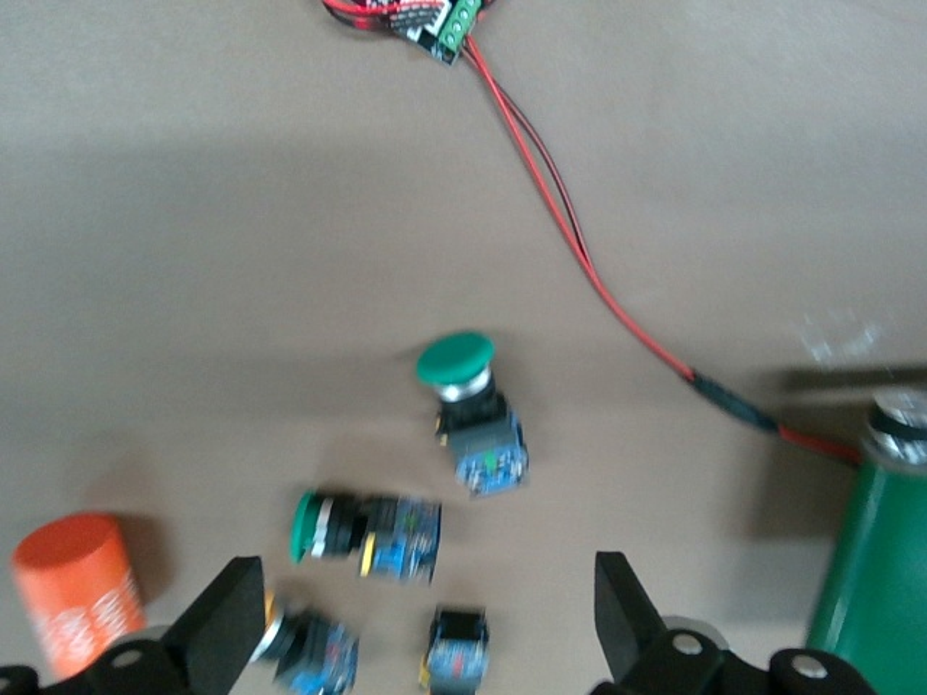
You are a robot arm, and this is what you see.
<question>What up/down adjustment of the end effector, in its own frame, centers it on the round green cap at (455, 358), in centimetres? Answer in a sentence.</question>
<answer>Looking through the wrist camera, the vertical separation between the gripper's forward line and the round green cap at (455, 358) is 5.1 cm up.</answer>
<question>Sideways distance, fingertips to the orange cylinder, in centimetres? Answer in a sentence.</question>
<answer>The arm's lateral step to align the jaws with the orange cylinder is 19.7 cm to the left.</answer>
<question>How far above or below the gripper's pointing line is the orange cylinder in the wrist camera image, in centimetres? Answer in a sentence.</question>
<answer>In the wrist camera image, the vertical offset of the orange cylinder from the gripper's pointing line is 6.3 cm down.</answer>
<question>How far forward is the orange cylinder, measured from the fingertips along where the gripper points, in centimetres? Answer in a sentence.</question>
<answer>Depth-wise, along the approach, the orange cylinder lies in front of the fingers by 12.2 cm.</answer>
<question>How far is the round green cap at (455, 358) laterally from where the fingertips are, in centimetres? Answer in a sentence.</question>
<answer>The left-right offset of the round green cap at (455, 358) with respect to the end effector is 0.4 cm to the right.</answer>
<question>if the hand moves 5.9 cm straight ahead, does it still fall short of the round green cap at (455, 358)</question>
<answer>yes</answer>
